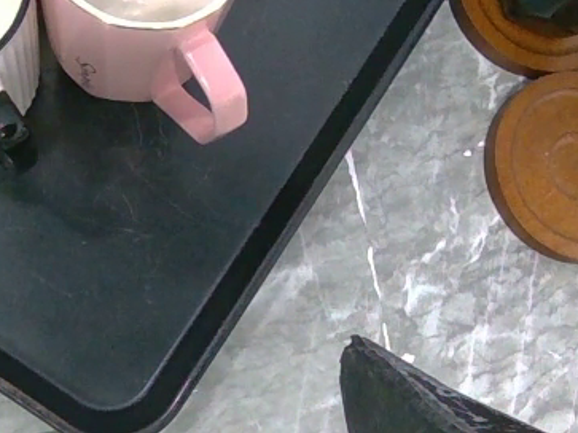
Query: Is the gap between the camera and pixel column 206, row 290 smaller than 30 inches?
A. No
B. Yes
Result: B
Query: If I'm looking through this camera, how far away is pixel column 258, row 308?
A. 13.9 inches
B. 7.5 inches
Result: A
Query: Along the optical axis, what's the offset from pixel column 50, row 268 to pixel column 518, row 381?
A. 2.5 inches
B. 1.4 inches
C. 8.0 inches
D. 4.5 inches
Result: A
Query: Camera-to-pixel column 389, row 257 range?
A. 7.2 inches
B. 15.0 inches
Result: B
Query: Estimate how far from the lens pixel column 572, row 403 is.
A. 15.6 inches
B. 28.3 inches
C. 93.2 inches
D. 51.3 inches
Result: A
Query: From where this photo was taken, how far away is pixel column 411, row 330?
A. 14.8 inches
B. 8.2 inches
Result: A
